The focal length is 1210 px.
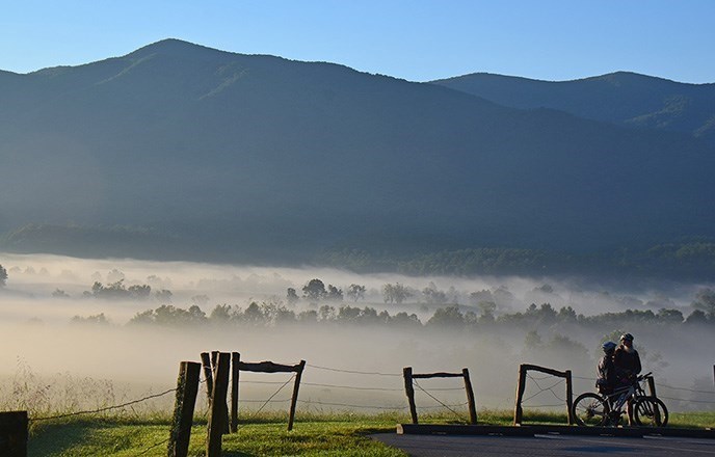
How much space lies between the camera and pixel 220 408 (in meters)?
20.2

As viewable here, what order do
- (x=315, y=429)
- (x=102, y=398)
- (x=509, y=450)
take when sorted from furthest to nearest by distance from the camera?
(x=102, y=398)
(x=315, y=429)
(x=509, y=450)

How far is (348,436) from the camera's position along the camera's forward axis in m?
25.0

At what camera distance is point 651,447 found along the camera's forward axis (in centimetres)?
2489

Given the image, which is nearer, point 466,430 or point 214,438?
point 214,438

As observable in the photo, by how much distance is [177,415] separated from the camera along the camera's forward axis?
19.2m

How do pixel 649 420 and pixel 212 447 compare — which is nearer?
pixel 212 447

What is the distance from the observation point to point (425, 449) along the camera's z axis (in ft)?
76.3

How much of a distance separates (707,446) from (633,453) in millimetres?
3340

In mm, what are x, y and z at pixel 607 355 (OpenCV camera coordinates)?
(6578, 3351, 31734)

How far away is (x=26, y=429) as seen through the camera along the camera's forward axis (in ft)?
48.1

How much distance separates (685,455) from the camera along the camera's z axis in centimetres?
2311

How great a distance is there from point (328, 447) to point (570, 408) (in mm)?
10568

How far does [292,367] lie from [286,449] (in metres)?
6.51

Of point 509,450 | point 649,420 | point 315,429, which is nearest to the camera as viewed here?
point 509,450

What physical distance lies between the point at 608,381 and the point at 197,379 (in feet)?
50.7

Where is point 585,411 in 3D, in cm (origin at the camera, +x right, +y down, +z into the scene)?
(612, 492, 3234)

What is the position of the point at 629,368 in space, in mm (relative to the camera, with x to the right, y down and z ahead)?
(7114, 3659, 31562)

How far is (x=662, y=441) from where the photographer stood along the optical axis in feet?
87.2

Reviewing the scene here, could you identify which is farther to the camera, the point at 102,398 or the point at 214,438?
the point at 102,398

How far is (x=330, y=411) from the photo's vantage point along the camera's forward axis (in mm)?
39000

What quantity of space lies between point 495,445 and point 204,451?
6.06 m

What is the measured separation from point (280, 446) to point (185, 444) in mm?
4600
